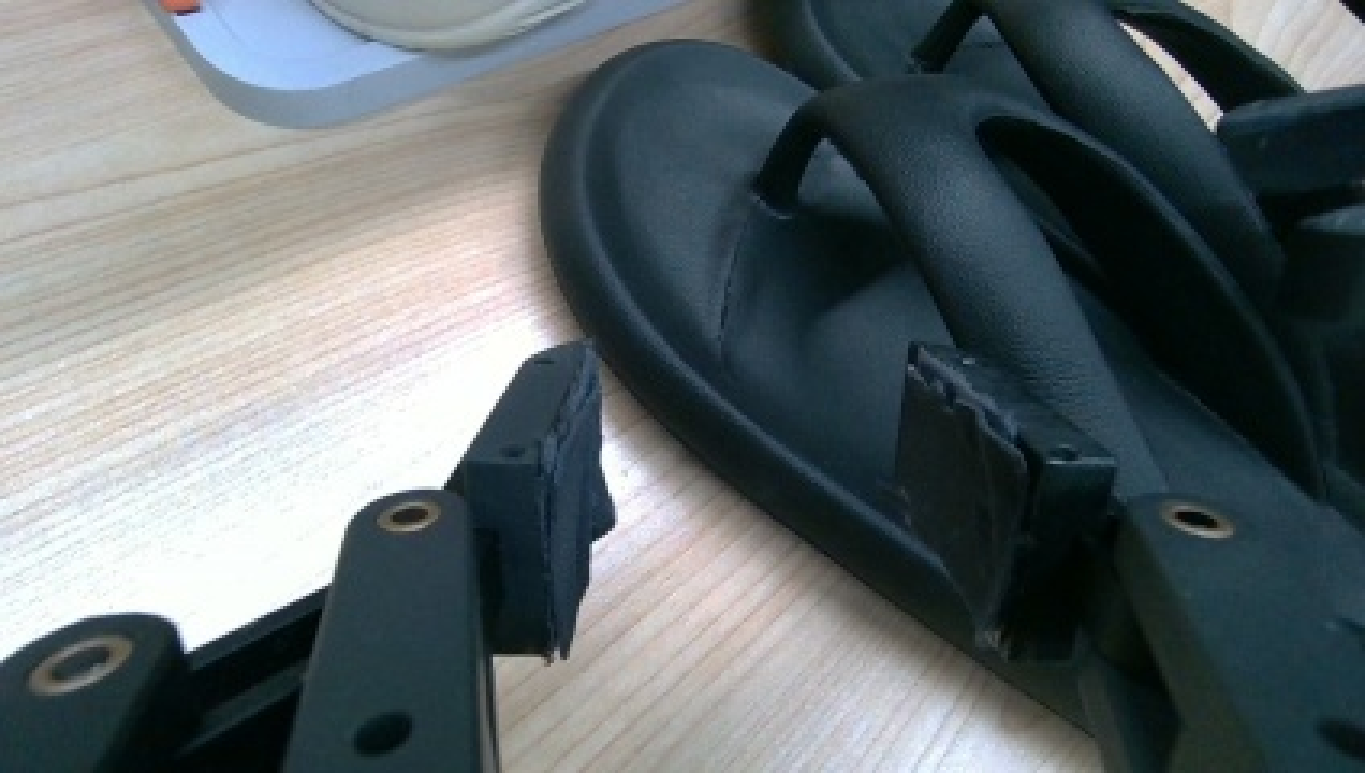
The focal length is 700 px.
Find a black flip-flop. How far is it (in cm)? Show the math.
Pixel: (761, 272)
Edges: (781, 520), (1079, 132)
Size in the image = sqrt((1079 - 781)**2 + (520 - 132)**2) = 489 px
Actual size ~ 11.6 cm
Distance = focal length * actual size / size in the image = 700 * 11.6 / 489 = 16.6 cm
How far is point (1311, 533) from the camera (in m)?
0.17
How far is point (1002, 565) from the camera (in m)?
0.08
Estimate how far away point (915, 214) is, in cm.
14.1
